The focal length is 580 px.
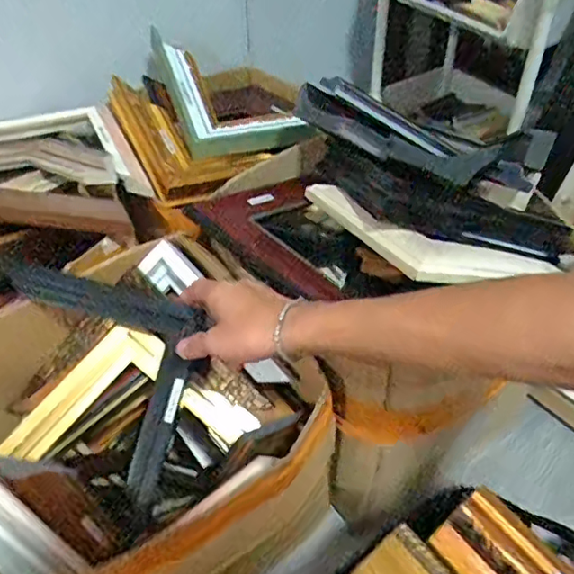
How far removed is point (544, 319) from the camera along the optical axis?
0.342 metres

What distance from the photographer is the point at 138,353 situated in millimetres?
570

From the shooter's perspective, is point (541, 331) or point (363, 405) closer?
point (541, 331)

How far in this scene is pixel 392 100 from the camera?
1.194 m

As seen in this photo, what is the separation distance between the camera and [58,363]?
60.0 cm

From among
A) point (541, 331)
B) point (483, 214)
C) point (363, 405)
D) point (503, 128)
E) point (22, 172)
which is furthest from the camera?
point (503, 128)

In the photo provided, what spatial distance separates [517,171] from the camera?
17.92 inches

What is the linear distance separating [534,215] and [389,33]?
2.160ft

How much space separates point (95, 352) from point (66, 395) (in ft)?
0.161

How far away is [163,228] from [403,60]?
704mm

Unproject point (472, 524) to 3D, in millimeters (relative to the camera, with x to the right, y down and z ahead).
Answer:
(140, 178, 439)

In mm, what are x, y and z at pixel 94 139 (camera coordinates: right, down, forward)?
(-234, -179, 711)

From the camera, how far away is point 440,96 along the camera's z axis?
111.2cm

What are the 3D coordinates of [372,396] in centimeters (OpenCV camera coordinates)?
(7.6, 9.8, 52.1)

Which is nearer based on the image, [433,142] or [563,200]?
[433,142]

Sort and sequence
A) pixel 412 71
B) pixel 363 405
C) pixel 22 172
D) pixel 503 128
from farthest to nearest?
pixel 412 71 → pixel 503 128 → pixel 22 172 → pixel 363 405

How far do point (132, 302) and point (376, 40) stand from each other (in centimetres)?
73.5

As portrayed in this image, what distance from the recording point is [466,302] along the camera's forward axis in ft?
1.224

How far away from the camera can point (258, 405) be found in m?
0.552

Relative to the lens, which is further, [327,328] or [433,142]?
[433,142]

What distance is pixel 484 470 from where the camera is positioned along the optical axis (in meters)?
0.728

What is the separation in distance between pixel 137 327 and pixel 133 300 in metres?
0.029

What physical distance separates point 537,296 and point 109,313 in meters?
0.387
